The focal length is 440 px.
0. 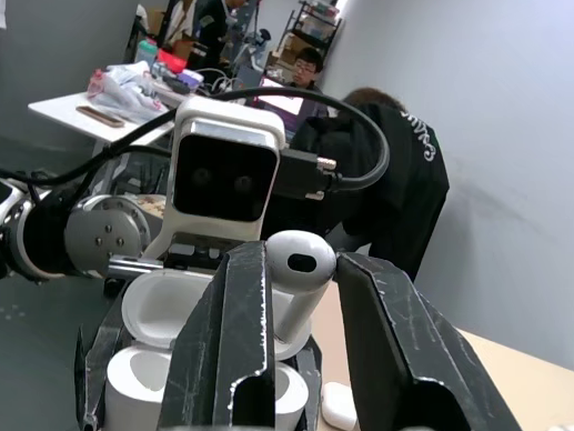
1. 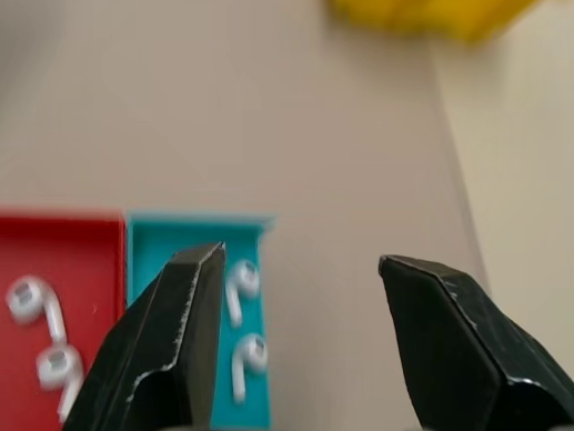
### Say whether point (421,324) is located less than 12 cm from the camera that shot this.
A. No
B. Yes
B

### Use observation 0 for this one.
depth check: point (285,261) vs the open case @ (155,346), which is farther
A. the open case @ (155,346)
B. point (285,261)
A

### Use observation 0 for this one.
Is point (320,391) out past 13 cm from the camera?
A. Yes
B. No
A

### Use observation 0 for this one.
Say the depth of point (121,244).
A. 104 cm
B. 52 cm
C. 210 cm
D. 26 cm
D

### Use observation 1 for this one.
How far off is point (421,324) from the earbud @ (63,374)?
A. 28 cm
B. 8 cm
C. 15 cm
C

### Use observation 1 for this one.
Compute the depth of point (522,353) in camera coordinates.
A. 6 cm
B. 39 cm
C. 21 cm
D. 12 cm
A

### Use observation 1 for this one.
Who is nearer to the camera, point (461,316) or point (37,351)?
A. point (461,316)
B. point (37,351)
A

